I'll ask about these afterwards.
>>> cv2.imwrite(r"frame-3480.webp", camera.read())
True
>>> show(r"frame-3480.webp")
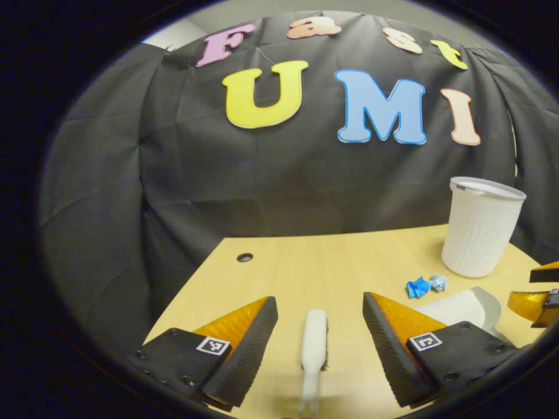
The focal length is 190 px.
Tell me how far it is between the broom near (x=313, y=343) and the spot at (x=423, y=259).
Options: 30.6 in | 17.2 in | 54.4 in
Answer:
17.2 in
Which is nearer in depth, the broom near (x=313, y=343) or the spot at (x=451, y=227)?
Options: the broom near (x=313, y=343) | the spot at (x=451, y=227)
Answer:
the broom near (x=313, y=343)
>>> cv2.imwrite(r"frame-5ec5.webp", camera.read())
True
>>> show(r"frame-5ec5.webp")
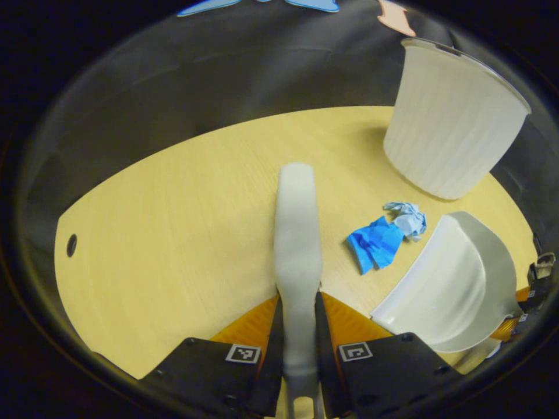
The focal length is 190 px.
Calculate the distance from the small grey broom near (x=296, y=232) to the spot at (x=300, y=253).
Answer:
0.8 in.
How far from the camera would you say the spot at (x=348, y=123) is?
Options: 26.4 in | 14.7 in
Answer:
14.7 in
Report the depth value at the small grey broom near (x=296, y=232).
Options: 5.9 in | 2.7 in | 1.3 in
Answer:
5.9 in
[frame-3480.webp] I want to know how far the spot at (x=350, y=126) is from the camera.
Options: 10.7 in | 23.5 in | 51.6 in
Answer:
23.5 in
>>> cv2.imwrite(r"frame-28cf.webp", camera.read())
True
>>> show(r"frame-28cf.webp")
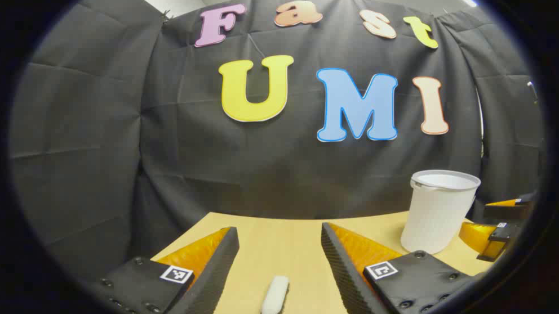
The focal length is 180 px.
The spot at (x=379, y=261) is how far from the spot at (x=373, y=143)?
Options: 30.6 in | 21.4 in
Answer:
30.6 in
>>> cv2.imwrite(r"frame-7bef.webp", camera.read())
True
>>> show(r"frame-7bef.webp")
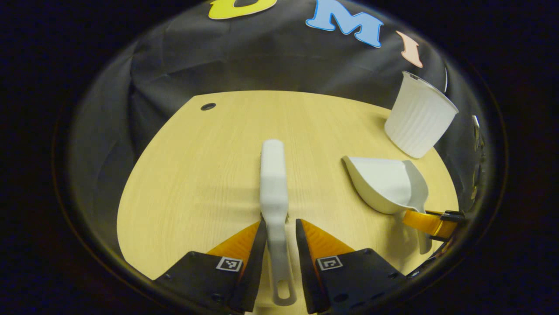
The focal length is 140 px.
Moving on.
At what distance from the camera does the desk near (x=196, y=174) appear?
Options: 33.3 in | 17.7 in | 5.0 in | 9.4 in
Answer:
9.4 in
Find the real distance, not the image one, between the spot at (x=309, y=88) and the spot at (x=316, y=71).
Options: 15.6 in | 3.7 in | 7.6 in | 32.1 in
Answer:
3.7 in
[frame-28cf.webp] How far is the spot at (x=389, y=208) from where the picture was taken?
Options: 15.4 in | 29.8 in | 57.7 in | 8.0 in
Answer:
29.8 in
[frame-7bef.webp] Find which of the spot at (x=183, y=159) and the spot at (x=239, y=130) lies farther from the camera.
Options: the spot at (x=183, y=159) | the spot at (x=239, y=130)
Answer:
the spot at (x=239, y=130)
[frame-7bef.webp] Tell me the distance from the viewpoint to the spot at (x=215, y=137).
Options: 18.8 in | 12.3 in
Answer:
12.3 in
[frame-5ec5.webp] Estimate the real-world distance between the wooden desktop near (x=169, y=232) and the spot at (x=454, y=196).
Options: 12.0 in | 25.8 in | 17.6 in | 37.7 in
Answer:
17.6 in
